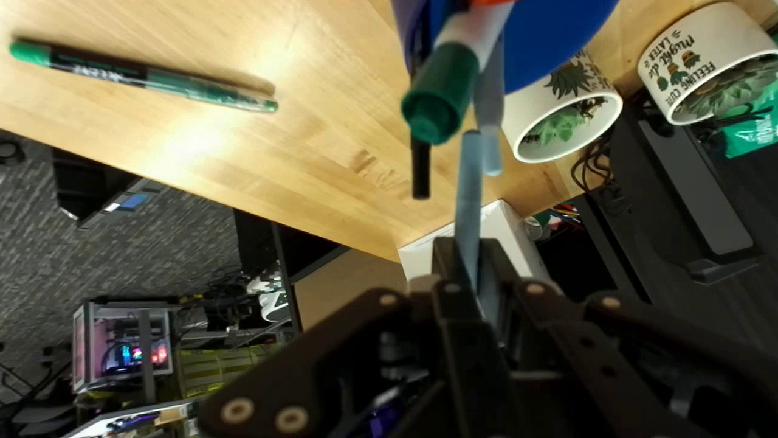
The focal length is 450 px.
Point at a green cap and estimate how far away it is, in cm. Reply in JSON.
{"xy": [436, 101], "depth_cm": 10.9}
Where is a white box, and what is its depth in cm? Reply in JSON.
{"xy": [501, 221], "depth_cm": 55.2}
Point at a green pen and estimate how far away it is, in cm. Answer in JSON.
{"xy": [104, 67], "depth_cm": 22.9}
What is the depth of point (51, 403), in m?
3.22
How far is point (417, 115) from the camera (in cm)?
11.1
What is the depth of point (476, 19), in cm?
12.0
